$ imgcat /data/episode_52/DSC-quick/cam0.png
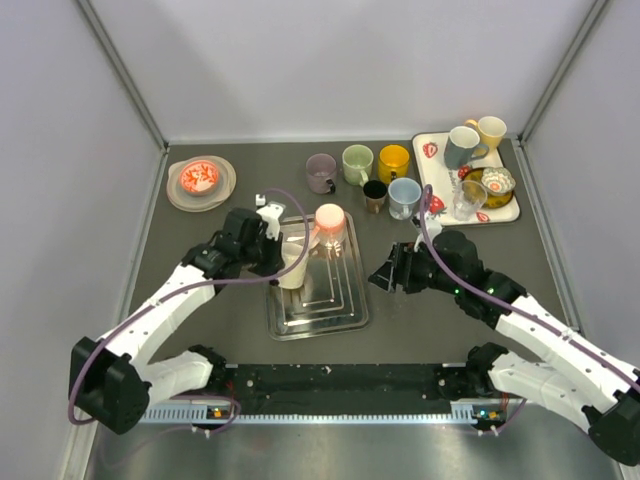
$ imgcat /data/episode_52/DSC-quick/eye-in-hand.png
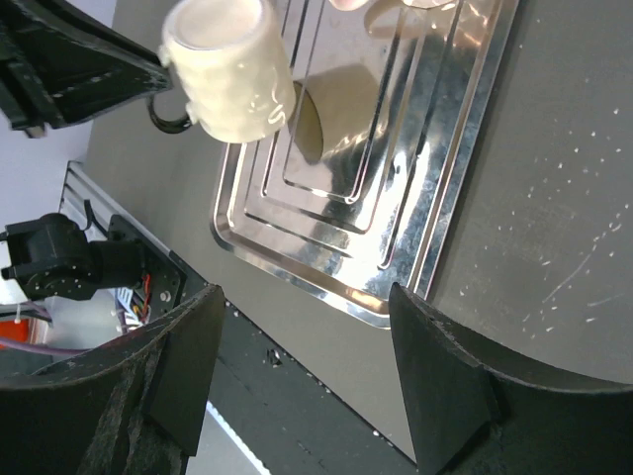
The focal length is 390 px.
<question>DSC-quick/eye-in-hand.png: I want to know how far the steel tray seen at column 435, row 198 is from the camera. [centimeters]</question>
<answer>~28.3 cm.</answer>
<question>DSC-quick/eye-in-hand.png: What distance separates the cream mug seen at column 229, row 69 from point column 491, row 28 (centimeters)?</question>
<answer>~17.9 cm.</answer>
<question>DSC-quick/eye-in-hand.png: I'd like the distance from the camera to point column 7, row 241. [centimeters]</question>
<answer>~40.1 cm.</answer>
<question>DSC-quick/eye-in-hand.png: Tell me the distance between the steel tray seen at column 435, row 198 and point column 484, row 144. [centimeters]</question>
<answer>~4.8 cm.</answer>
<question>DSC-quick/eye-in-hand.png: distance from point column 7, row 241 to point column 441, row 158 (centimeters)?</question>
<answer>~43.6 cm.</answer>
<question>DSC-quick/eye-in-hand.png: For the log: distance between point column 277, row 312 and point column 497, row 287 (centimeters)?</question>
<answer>~20.7 cm.</answer>
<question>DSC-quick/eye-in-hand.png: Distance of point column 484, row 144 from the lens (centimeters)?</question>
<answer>~26.5 cm.</answer>
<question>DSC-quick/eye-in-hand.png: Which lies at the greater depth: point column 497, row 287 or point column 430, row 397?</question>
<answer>Point column 497, row 287.</answer>
